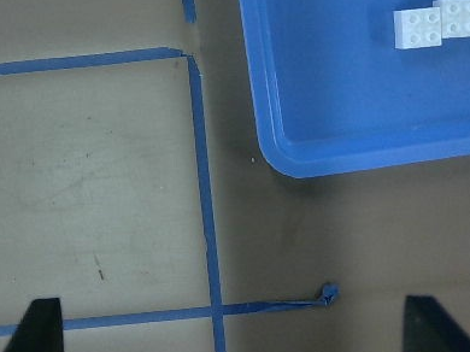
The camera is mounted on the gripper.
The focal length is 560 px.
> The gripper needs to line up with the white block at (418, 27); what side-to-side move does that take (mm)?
right 172 mm
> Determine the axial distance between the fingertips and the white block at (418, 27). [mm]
314 mm
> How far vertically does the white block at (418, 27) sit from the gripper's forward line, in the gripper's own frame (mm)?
up 85 mm
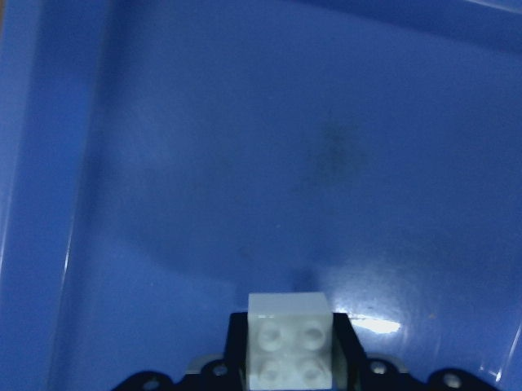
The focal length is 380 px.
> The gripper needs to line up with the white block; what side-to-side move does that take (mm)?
left 3 mm
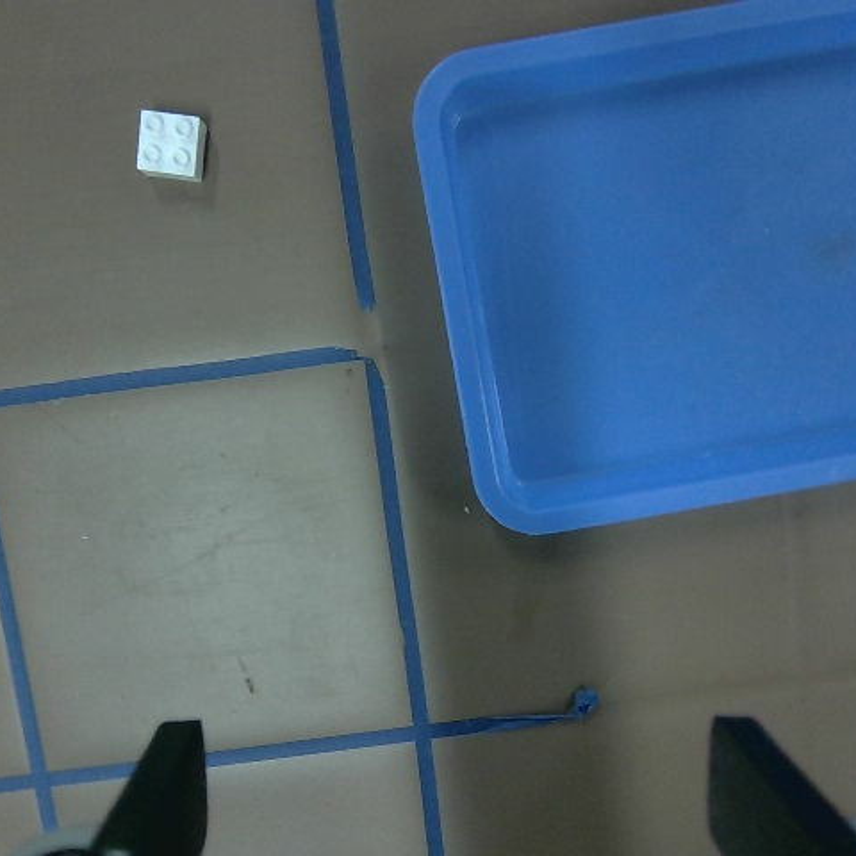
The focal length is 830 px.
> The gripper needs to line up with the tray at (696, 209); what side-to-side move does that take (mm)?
right 158 mm
